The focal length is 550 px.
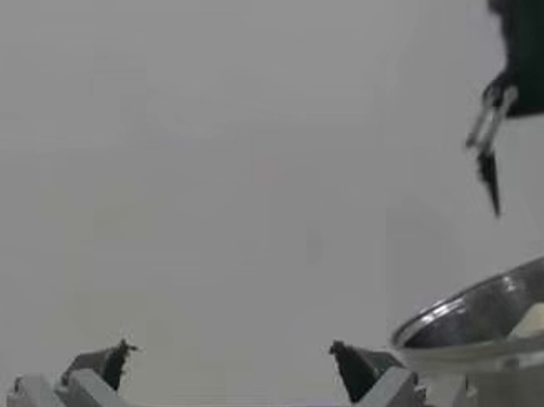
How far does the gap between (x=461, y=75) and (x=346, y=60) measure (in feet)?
0.508

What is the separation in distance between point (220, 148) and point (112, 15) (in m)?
0.192

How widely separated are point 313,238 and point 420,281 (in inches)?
5.62

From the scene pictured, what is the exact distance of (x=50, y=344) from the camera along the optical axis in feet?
1.900

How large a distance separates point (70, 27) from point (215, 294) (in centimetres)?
34.2

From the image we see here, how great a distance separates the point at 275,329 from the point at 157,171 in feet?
0.747

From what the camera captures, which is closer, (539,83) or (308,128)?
(539,83)

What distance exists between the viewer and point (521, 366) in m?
0.303

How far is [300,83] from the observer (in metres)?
0.657

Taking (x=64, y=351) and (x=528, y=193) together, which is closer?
(x=64, y=351)

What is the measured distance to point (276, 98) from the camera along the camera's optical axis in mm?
649

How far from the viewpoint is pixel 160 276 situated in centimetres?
61.0

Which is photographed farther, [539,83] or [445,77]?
[445,77]

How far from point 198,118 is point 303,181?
143mm

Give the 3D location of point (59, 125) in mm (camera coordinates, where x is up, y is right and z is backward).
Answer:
(87, -238, -589)

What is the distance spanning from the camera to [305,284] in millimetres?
649

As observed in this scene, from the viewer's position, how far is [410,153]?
701 mm

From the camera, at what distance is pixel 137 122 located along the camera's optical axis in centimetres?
60.9

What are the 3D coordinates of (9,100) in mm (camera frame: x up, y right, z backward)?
(114, -291, -577)

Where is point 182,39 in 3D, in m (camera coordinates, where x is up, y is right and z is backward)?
(0.187, -0.104, -0.624)

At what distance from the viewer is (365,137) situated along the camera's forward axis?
68.1 centimetres
